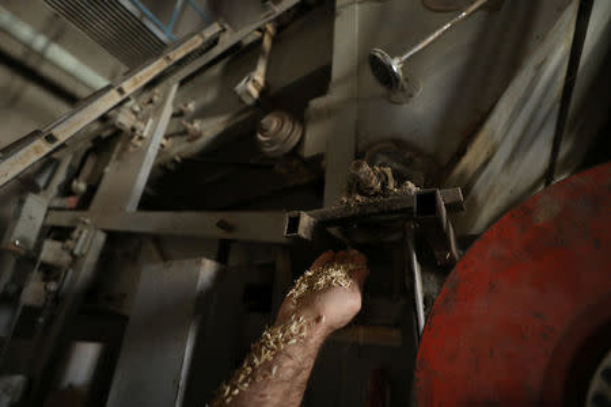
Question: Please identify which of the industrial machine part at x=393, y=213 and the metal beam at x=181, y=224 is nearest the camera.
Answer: the industrial machine part

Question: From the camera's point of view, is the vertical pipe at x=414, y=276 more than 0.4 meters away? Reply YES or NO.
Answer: YES

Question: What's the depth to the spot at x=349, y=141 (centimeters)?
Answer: about 118.9 centimeters

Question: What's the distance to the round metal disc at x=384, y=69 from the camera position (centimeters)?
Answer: about 101.1 centimeters

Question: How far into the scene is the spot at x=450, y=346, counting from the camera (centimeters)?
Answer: about 59.1 centimeters

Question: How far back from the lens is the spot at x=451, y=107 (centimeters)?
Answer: about 106.9 centimeters

